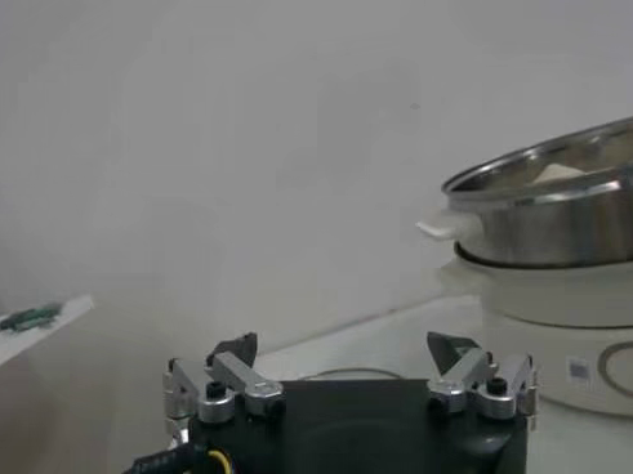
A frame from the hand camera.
- the surface at (10,85) distance from the surface at (379,74): 58.7 centimeters
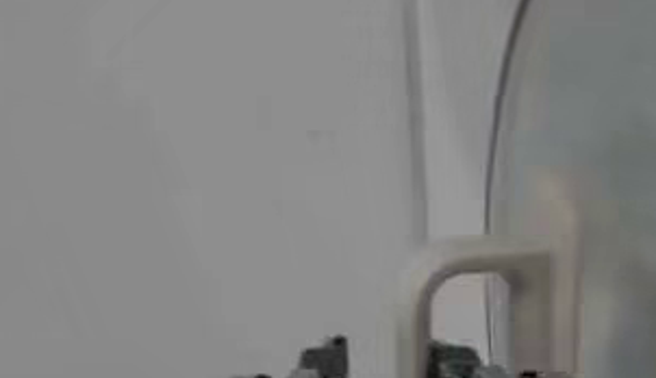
- the surface at (385,135) distance from the surface at (216,164): 11.2 centimeters
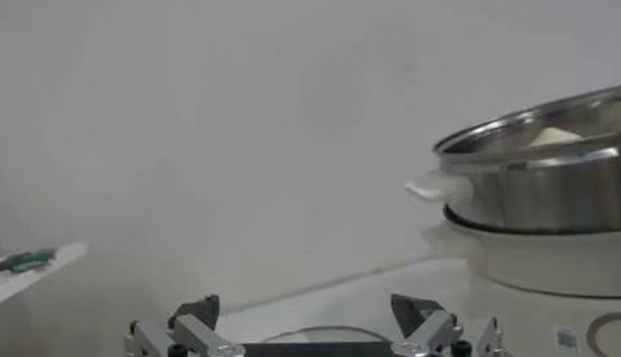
- the surface at (46,190) distance from the surface at (12,211): 7.7 centimeters
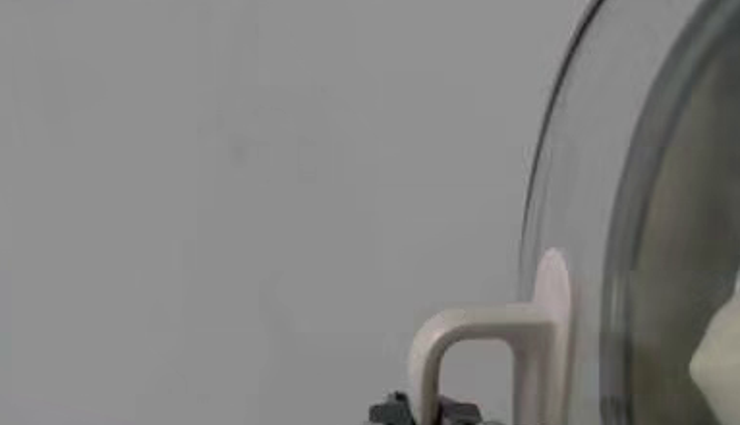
- the surface at (78,188) distance from the surface at (56,10): 14.1 centimeters
